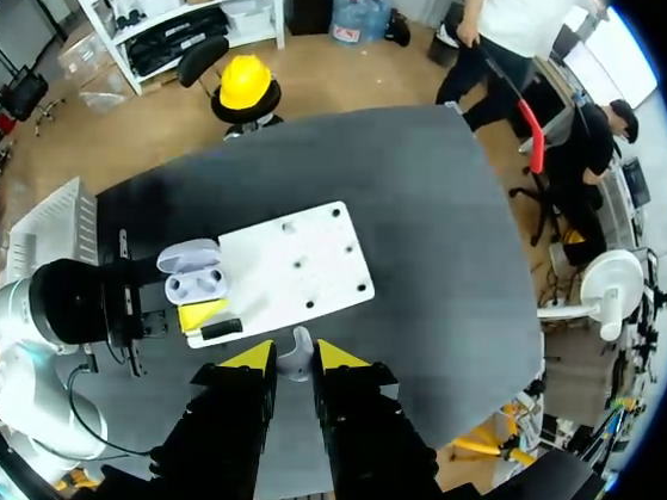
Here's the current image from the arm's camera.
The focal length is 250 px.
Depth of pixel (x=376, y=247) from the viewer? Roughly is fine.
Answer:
40 cm
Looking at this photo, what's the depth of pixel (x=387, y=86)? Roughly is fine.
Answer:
144 cm
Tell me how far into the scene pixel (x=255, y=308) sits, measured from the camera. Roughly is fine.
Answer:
35 cm
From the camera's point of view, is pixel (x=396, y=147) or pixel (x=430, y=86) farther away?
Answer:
pixel (x=430, y=86)
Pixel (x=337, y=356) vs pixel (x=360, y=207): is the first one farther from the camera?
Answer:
nope
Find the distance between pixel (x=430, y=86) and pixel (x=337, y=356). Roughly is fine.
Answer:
204 cm
